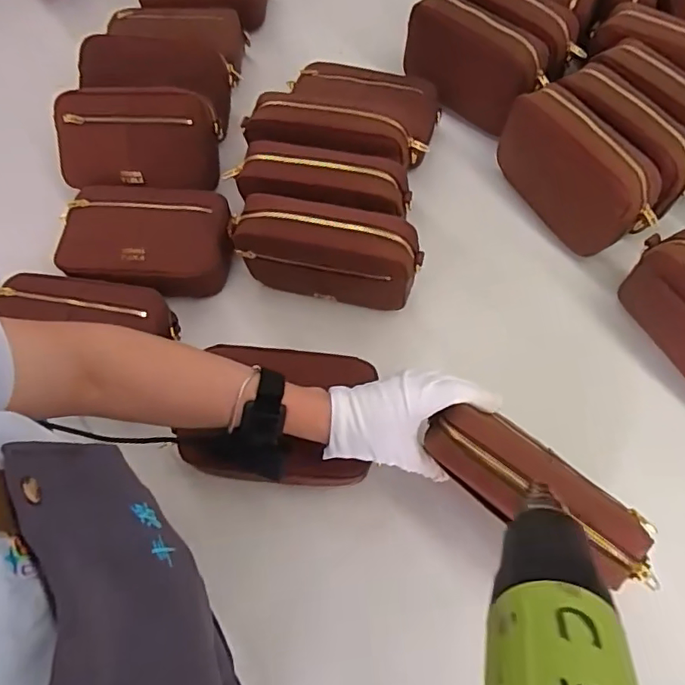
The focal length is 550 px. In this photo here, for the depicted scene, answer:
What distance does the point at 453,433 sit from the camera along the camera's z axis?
18.21 inches

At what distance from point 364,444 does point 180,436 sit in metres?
0.174

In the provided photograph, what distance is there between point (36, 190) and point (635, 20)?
3.588 feet

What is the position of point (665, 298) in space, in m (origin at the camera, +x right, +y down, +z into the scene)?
(0.334, -0.046, 0.553)

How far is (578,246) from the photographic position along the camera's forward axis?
2.148ft

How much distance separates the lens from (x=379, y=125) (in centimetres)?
59.7

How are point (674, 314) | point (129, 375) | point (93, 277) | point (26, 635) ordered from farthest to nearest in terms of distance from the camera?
point (93, 277) → point (674, 314) → point (129, 375) → point (26, 635)

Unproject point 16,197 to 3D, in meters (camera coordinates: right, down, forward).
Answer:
(-0.659, -0.295, 1.107)

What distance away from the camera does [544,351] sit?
591mm

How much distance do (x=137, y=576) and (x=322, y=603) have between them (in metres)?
0.303

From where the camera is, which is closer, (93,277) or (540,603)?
(540,603)

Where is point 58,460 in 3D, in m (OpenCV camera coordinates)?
(-0.135, 0.056, 0.267)

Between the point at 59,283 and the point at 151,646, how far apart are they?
17.99 inches

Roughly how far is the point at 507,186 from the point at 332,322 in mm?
298

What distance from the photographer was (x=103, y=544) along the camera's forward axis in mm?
264

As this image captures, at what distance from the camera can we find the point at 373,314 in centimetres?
64.6

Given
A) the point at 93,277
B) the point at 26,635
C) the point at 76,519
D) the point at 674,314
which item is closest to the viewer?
the point at 26,635

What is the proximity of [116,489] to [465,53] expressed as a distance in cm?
66.3

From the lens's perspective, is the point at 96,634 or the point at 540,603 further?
the point at 540,603

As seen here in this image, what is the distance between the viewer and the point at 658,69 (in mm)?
599

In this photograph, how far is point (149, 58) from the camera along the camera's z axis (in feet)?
2.277

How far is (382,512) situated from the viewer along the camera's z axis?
1.840 ft

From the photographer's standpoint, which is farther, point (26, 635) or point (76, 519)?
point (76, 519)
